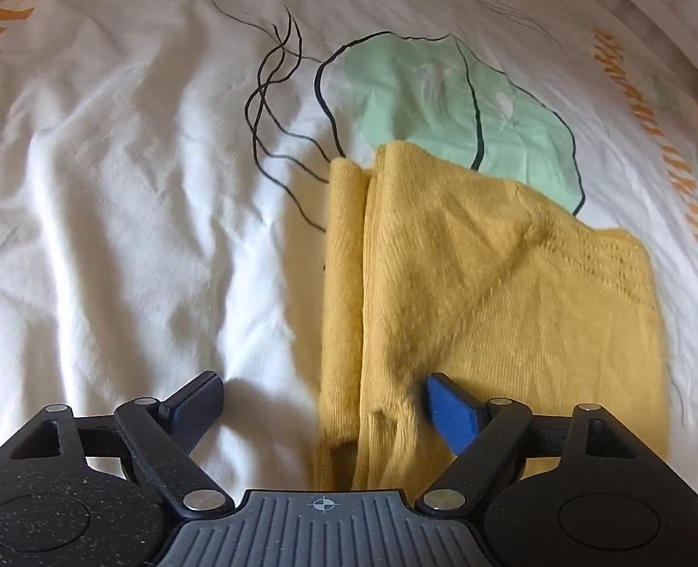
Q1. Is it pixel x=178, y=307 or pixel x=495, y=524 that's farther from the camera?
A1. pixel x=178, y=307

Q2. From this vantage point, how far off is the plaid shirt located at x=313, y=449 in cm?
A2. Not visible

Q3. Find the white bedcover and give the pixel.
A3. x=83, y=197

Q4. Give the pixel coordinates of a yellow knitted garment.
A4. x=492, y=306

